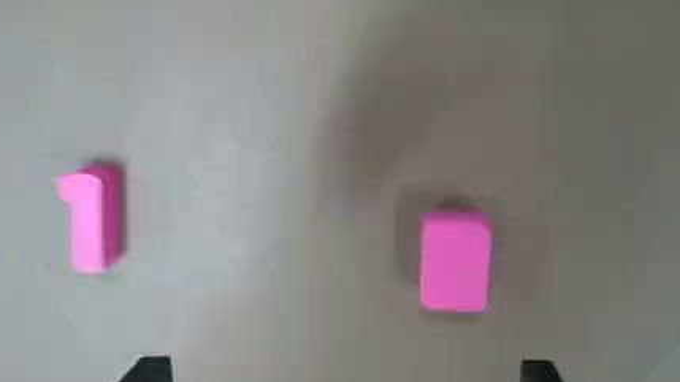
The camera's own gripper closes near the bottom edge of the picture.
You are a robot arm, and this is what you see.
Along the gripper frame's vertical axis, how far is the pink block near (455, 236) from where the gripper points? The gripper should go 2.2 centimeters up.
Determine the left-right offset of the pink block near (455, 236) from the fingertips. Approximately 3.2 centimeters to the right.
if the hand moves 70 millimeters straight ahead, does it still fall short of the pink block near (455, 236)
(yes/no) no
